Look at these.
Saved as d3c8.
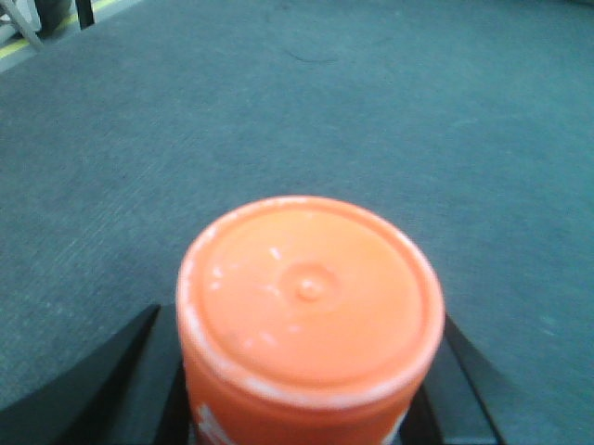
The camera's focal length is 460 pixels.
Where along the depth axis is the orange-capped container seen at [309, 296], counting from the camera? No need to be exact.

Looks like 0.08 m.

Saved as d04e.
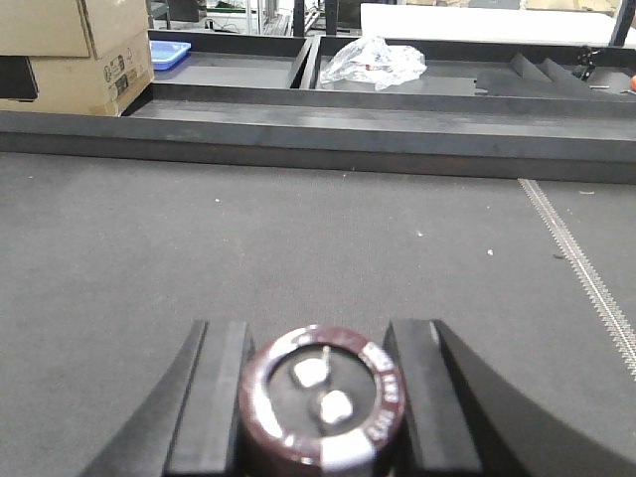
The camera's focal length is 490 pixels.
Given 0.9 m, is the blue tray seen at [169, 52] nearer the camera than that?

nope

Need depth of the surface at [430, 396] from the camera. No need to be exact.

Close to 0.09 m.

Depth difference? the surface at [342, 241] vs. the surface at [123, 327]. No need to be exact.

0.13 m.

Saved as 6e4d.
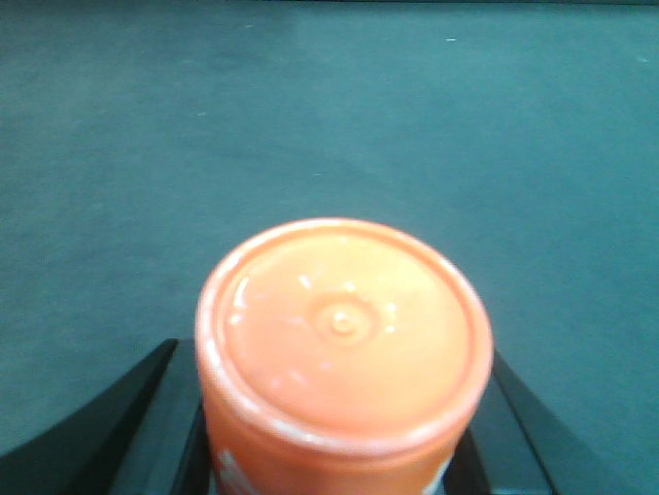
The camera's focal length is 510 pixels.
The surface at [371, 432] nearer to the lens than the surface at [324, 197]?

yep

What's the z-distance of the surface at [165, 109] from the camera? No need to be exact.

0.63 m or so.

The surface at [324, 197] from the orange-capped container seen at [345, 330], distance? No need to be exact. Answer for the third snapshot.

Somewhere around 0.48 m.

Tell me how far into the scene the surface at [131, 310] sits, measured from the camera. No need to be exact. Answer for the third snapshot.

That's 0.45 m.

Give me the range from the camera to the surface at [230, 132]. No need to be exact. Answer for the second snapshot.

It's 0.78 m away.

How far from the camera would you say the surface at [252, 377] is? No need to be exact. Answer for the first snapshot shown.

Roughly 0.07 m.

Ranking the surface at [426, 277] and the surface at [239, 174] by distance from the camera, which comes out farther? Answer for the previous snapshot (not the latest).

The surface at [239, 174] lies farther out.

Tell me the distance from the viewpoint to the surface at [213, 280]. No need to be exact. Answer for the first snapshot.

The camera is 0.08 m from the surface at [213, 280].

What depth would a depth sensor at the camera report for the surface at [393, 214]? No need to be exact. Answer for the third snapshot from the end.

The surface at [393, 214] sits about 0.21 m away.

